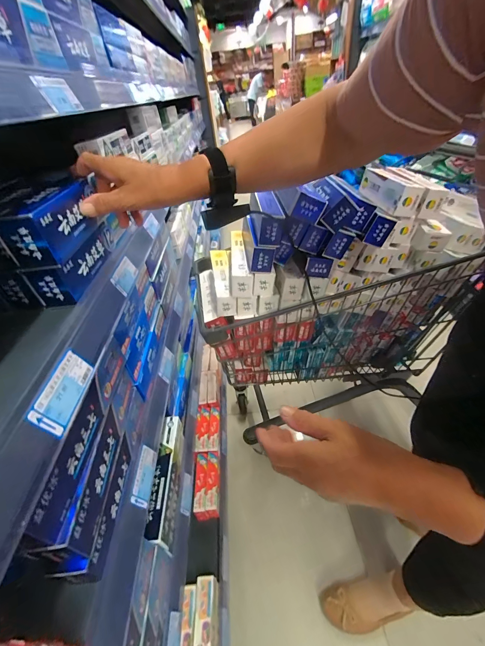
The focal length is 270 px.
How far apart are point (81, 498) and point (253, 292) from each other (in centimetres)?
43.6

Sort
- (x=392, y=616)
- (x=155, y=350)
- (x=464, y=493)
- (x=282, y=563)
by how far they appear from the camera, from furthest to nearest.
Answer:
1. (x=282, y=563)
2. (x=392, y=616)
3. (x=155, y=350)
4. (x=464, y=493)

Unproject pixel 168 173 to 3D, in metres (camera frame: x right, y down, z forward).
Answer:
(-0.096, -0.195, 0.358)

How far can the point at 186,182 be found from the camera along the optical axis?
1.174ft

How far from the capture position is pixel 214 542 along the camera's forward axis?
75.7 centimetres

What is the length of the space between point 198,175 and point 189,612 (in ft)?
2.711

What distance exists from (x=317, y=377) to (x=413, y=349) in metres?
0.272

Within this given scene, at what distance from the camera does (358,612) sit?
0.713 m

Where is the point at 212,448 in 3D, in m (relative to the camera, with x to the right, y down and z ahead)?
(-0.093, 0.393, 0.858)

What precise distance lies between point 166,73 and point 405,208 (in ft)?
3.541

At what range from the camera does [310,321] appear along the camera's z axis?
2.087 feet

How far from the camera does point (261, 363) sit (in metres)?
0.756

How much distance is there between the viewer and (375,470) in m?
0.246

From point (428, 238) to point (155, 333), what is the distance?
0.593 m

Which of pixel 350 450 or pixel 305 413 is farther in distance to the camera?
pixel 305 413

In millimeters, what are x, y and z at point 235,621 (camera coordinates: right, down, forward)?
(-24, 961, 881)

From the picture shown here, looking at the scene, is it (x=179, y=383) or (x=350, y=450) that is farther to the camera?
(x=179, y=383)

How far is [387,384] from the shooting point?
32.65 inches

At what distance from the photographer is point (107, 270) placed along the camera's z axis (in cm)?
40.8

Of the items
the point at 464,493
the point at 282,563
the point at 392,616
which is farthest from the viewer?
the point at 282,563

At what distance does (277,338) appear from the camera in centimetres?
66.6

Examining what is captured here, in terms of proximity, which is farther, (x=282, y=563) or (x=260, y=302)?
(x=282, y=563)

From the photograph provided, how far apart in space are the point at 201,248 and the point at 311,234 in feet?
3.242
